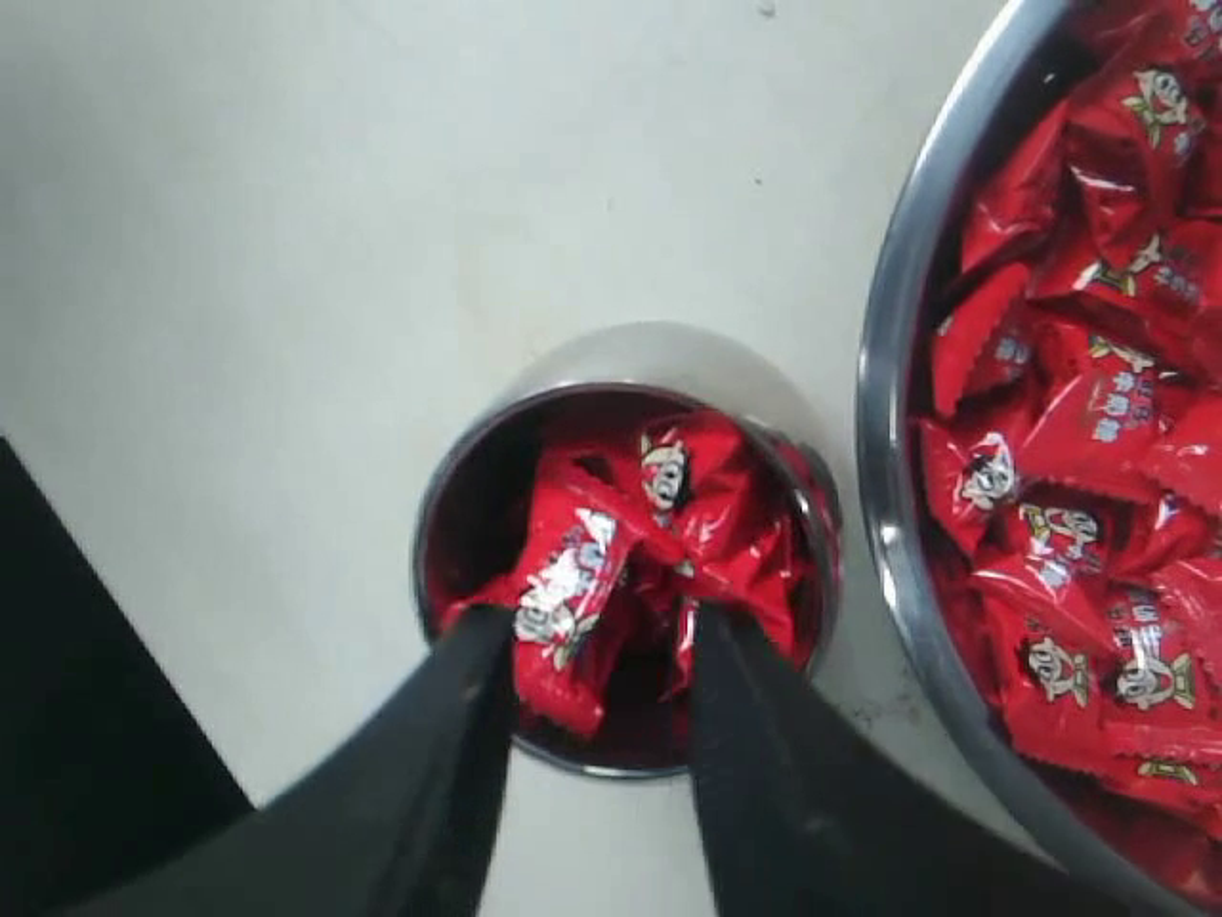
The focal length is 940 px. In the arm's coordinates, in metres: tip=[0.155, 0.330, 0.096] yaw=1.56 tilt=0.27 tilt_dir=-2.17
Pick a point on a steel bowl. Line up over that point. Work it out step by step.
Steel bowl: at (1024, 65)
Spot straight below the gripper: (651, 567)
Gap right in the picture ≈ 0.055 m
Gap up in the picture ≈ 0.084 m
Picture right, in the arm's axes = (cos(yaw), sin(yaw)) = (cos(1.56), sin(1.56)) = (0.011, 1.000)
Picture up, in the arm's axes = (-sin(yaw), cos(yaw)) = (-1.000, 0.011)
Move = gap right * picture right + gap up * picture up = 0.055 * (0.011, 1.000) + 0.084 * (-1.000, 0.011) = (-0.083, 0.056) m
Target = tip + move = (0.155, 0.330) + (-0.083, 0.056) = (0.072, 0.386) m
Length of the move = sqrt((-0.083)^2 + 0.056^2) = 0.100 m
Lined up to begin with (within 0.02 m)? 0.100 >= 0.02, so no
